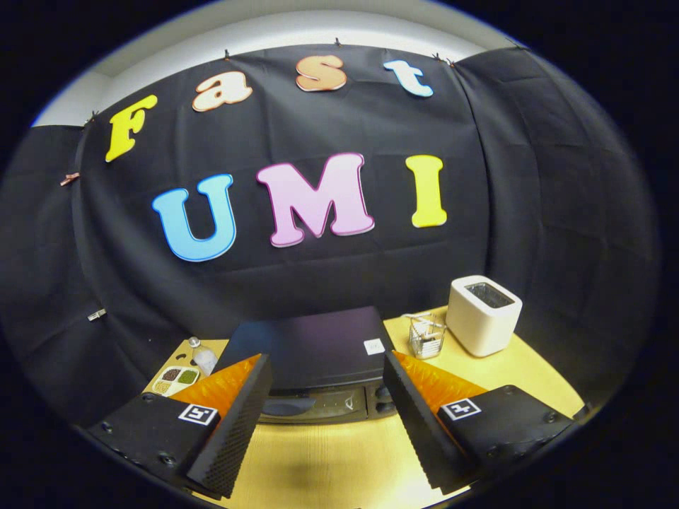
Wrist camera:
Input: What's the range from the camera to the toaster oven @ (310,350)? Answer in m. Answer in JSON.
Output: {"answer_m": 0.362}
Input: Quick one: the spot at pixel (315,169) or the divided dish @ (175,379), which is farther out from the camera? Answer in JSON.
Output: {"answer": "spot at pixel (315,169)"}
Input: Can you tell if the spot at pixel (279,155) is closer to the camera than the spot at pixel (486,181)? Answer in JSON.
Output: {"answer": true}
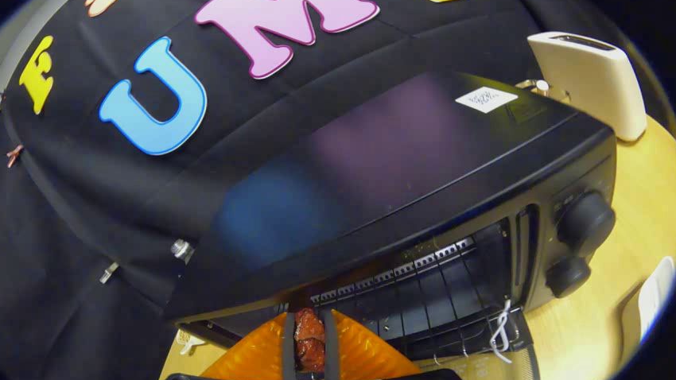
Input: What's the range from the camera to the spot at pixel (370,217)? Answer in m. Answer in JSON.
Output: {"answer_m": 0.130}
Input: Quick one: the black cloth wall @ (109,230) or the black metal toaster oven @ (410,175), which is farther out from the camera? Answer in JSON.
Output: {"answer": "black cloth wall"}
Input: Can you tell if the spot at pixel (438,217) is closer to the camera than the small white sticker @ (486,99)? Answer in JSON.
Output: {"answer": true}
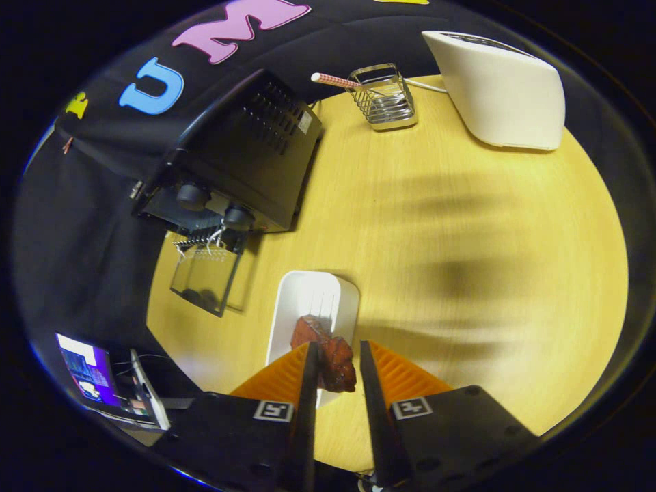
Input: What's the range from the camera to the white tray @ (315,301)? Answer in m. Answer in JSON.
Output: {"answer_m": 0.232}
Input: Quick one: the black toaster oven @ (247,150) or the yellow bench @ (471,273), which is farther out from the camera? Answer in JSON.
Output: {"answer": "black toaster oven"}
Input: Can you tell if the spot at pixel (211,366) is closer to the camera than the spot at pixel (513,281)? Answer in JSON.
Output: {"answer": false}
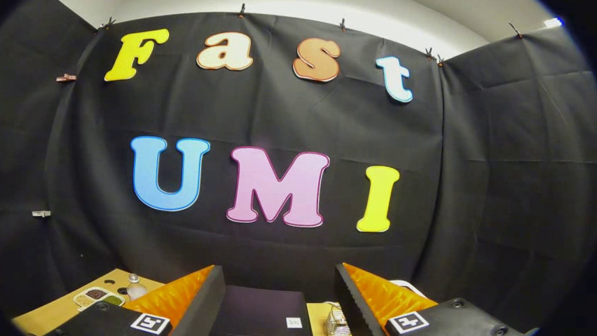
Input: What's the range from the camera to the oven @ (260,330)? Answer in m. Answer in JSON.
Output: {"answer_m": 0.318}
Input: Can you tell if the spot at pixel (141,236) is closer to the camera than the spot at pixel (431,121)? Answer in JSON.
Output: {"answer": true}
